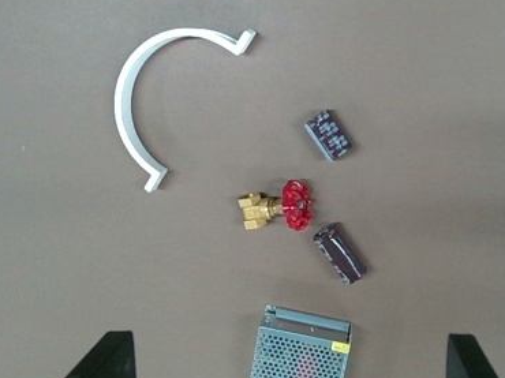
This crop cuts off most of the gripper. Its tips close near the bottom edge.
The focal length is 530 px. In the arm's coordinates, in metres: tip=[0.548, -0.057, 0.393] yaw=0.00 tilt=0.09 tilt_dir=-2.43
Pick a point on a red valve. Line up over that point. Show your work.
Red valve: pixel (296, 191)
Where the gripper would land: (339, 165)
Offset right in the picture ≈ -0.042 m
Offset up in the picture ≈ -0.020 m
Picture right, in the arm's axes = (cos(yaw), sin(yaw)) = (cos(0.00), sin(0.00)) = (1.000, 0.000)
Picture up, in the arm's axes = (-sin(yaw), cos(yaw)) = (0.000, 1.000)
Move = offset right × picture right + offset up × picture up = -0.042 × (1.000, 0.000) + (-0.020) × (0.000, 1.000) = (-0.042, -0.020) m
Target = tip + move = (0.548, -0.057) + (-0.042, -0.020) = (0.506, -0.077) m
Length of the move = √((-0.042)² + (-0.020)²) = 0.047 m
Already lined up (within 0.02 m)? 0.047 ≥ 0.02, so no
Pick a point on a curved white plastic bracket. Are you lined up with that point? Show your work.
Curved white plastic bracket: pixel (157, 41)
Where the gripper would land: (339, 165)
Offset right in the picture ≈ -0.180 m
Offset up in the picture ≈ 0.133 m
Picture right, in the arm's axes = (cos(yaw), sin(yaw)) = (cos(0.00), sin(0.00)) = (1.000, 0.000)
Picture up, in the arm's axes = (-sin(yaw), cos(yaw)) = (0.000, 1.000)
Move = offset right × picture right + offset up × picture up = -0.180 × (1.000, 0.000) + 0.133 × (0.000, 1.000) = (-0.180, 0.133) m
Target = tip + move = (0.548, -0.057) + (-0.180, 0.133) = (0.368, 0.076) m
Length of the move = √((-0.180)² + 0.133²) = 0.224 m
Lined up (within 0.02 m)? 0.224 ≥ 0.02, so no
